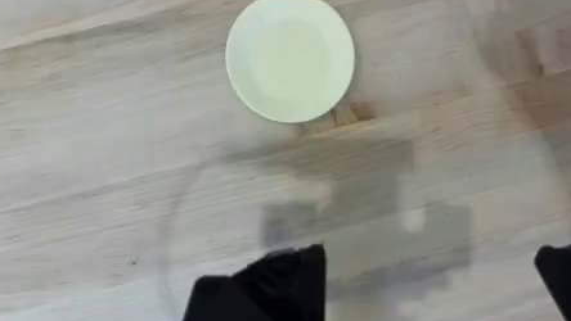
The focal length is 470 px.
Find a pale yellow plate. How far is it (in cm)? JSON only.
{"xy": [291, 55], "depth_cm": 42.3}
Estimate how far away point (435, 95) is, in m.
0.435
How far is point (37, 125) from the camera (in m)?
0.421
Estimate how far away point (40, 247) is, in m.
0.430
